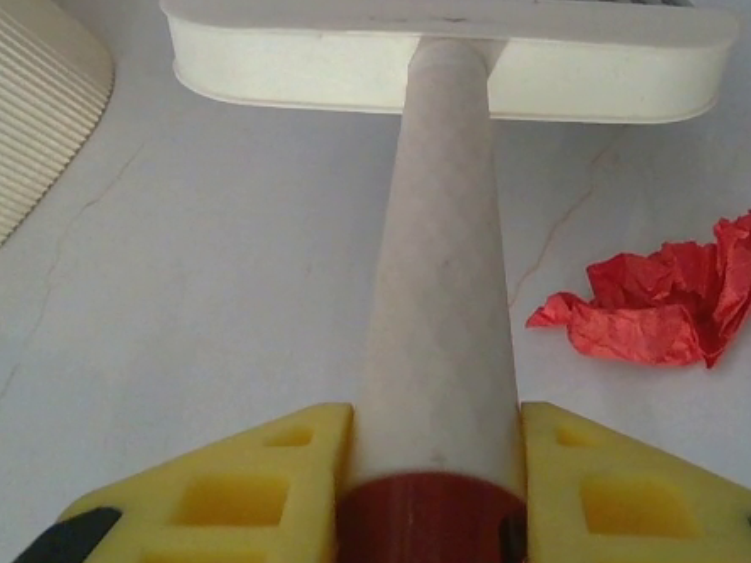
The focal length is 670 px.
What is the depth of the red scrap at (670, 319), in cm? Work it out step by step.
Real size ~ 3.6 cm
Edges: (649, 256), (686, 365)
Apparent size = sqrt((686 - 649)**2 + (365 - 256)**2) = 115 px
Depth = focal length * real size / apparent size = 670 * 3.6 / 115 = 21.0 cm
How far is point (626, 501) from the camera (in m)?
0.075
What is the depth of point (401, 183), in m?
0.120
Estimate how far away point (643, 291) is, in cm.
20.3
